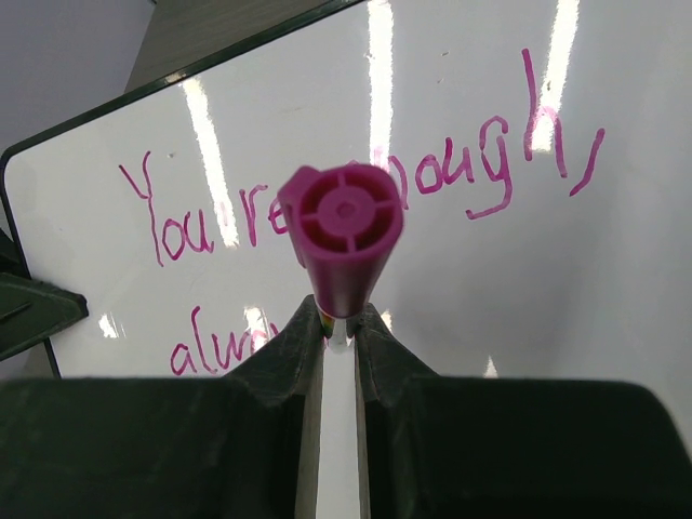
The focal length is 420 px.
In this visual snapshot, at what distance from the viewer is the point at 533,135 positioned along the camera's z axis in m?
0.160

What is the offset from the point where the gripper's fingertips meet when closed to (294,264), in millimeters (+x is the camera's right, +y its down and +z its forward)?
(-23, -15, 61)

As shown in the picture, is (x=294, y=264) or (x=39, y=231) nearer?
(x=294, y=264)

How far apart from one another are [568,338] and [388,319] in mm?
73

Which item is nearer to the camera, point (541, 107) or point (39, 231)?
point (541, 107)

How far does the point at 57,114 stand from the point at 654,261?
81.2 cm

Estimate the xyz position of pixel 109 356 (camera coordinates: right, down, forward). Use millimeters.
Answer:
(-155, 64, 275)

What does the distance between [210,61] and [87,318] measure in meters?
0.185

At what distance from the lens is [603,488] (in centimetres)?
3.0

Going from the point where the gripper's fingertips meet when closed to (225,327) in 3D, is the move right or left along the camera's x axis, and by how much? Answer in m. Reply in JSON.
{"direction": "left", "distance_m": 0.065}

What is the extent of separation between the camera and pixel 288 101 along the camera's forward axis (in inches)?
7.74

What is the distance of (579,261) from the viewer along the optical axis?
0.520ft

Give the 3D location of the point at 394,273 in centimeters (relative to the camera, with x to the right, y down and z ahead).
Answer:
(2.1, 0.6, 18.8)

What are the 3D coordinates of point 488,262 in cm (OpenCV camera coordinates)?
(5.7, 0.1, 17.1)

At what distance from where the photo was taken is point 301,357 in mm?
92

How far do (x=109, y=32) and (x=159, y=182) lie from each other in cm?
67.1

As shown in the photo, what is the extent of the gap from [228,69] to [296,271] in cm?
10.5

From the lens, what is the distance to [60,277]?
0.280 m

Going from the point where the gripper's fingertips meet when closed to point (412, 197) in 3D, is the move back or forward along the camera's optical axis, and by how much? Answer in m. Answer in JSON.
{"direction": "forward", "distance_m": 0.033}

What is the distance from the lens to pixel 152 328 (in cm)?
25.5

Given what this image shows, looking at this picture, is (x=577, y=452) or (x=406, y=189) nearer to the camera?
(x=577, y=452)

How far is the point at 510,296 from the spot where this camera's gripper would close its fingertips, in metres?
0.071

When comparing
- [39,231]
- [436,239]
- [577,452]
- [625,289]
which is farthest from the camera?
[39,231]

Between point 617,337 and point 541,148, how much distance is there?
0.076 m

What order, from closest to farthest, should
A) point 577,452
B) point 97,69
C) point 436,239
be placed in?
1. point 577,452
2. point 436,239
3. point 97,69

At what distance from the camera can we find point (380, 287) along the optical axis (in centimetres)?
19.1

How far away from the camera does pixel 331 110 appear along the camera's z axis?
0.620ft
